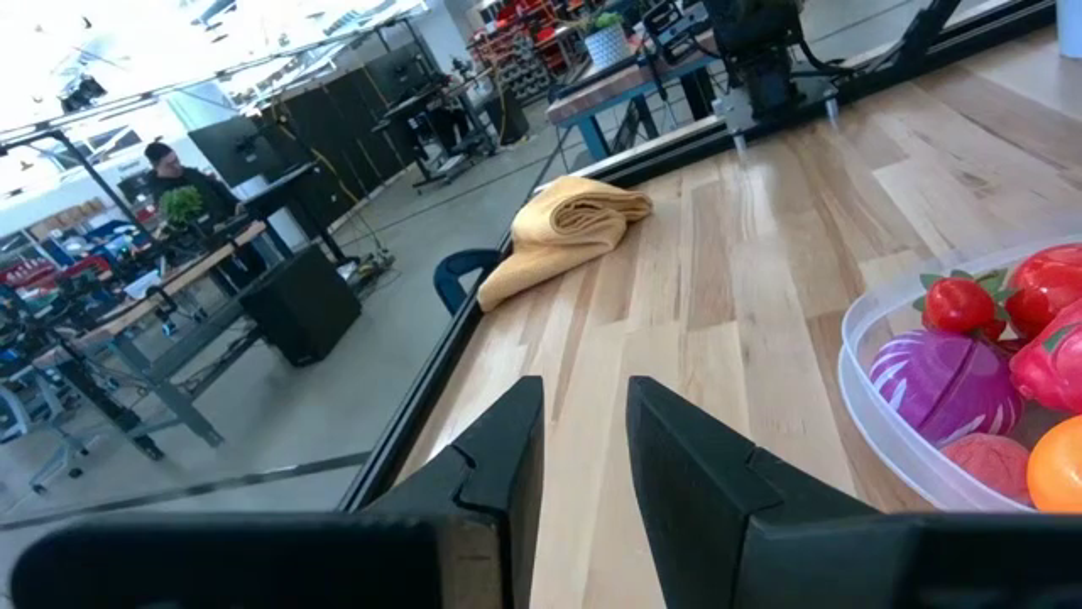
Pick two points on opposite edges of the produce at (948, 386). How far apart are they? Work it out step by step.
Real size ≈ 4.4 cm
Edges: (913, 425), (986, 345)
Apparent size = √((986 − 913)² + (425 − 345)²) = 108 px
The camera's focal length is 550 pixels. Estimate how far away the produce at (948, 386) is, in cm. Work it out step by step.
Distance = focal length × real size / apparent size = 550 × 4.4 / 108 = 22.4 cm
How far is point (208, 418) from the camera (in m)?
3.472
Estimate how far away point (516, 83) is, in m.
5.463
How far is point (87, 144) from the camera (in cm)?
401.4
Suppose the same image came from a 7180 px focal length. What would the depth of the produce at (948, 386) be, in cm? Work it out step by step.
Distance = focal length × real size / apparent size = 7180 × 4.4 / 108 = 292.5 cm
